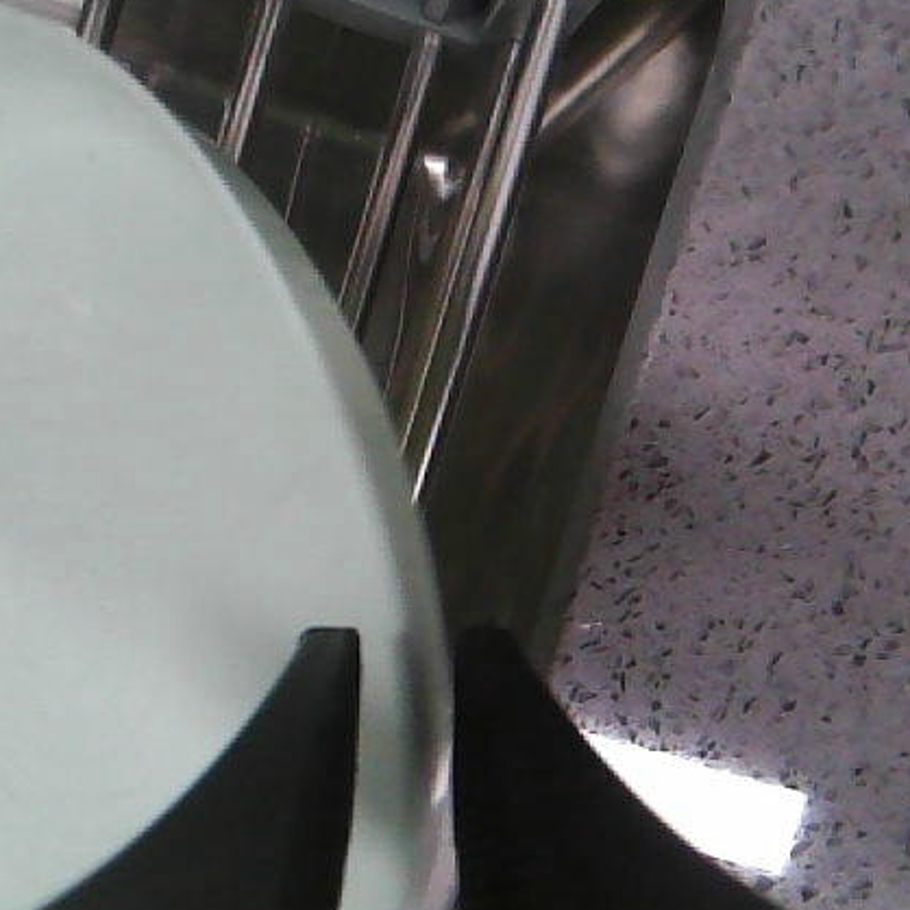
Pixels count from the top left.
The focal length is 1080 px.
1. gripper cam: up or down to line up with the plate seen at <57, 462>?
Up
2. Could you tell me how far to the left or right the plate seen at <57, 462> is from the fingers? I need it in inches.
Left by 2.0 inches
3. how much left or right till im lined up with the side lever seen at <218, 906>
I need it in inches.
Left by 0.5 inches
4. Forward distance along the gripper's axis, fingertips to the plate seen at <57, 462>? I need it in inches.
1.8 inches
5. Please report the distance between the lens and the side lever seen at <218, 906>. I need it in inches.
2.6 inches
